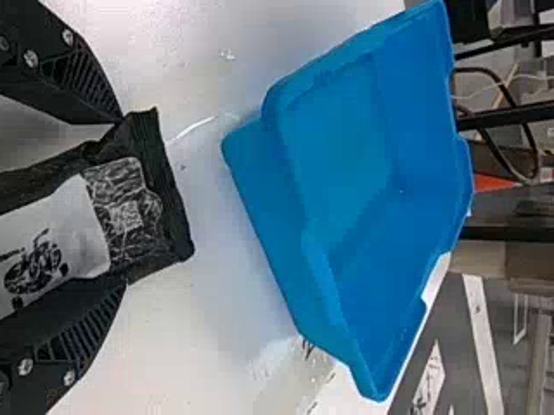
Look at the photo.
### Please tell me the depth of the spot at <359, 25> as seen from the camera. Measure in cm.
approx. 38.3 cm

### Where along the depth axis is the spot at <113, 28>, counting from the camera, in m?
approx. 0.179 m

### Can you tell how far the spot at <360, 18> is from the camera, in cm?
approx. 38.6 cm

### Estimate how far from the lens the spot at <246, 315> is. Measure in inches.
approx. 9.9 in

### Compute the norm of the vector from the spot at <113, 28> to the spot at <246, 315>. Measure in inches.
approx. 7.3 in

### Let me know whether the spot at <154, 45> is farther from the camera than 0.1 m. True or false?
true

